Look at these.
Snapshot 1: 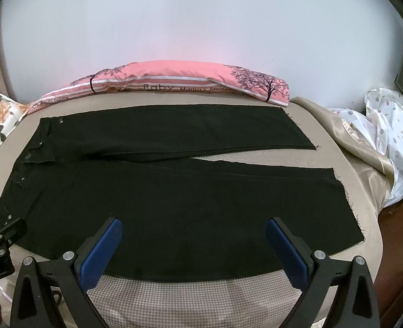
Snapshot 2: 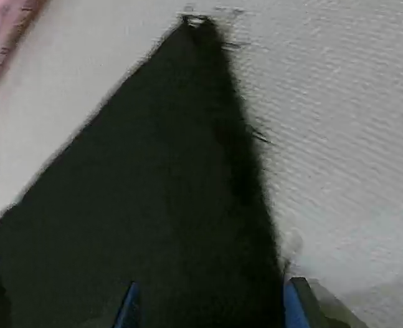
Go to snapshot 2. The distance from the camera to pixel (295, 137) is 127 mm.
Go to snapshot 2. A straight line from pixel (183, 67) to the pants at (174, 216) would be 69 mm long.
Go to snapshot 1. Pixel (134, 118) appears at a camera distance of 380 mm.
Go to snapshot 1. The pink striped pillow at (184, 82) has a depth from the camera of 461 mm.
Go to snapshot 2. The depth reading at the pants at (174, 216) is 161 mm.
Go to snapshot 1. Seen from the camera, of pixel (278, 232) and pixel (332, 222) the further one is pixel (332, 222).
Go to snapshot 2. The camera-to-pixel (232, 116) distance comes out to 149 mm.
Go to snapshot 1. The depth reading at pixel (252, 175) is 292 mm.
